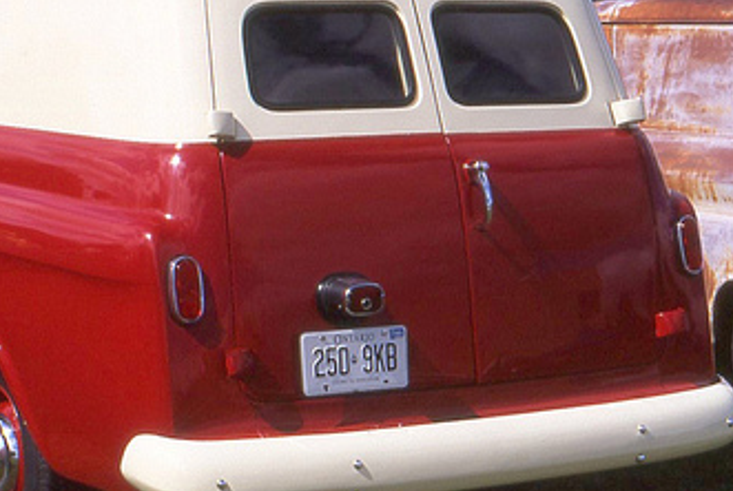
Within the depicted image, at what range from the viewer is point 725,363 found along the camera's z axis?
868 centimetres

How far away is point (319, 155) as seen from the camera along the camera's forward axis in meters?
4.88

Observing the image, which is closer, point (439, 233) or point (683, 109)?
point (439, 233)

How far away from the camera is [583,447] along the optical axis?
16.6ft

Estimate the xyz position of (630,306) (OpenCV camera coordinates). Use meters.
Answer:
(0.78, 0.18, 5.31)

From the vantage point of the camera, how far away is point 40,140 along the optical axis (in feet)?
17.1

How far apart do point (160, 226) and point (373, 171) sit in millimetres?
640

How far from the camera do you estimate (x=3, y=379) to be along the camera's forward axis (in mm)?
5368

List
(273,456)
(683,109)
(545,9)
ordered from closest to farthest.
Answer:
(273,456), (545,9), (683,109)

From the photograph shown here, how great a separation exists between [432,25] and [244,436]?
4.56 ft

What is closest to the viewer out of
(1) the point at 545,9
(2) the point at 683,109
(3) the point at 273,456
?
(3) the point at 273,456

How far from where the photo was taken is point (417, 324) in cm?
494

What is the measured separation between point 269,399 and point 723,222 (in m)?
3.79

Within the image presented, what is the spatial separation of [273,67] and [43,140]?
2.50 feet

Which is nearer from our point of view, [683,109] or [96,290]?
[96,290]

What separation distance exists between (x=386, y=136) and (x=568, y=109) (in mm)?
685

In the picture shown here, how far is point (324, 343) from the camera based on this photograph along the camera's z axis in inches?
189

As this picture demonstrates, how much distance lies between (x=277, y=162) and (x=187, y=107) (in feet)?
0.95

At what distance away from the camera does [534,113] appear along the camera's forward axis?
532 cm

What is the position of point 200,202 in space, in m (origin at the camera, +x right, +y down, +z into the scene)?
(-0.44, -0.11, 4.68)

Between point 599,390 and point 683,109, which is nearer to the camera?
point 599,390

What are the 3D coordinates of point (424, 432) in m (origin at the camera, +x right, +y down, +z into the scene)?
(0.16, 0.51, 4.85)

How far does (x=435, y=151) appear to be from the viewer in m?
5.05
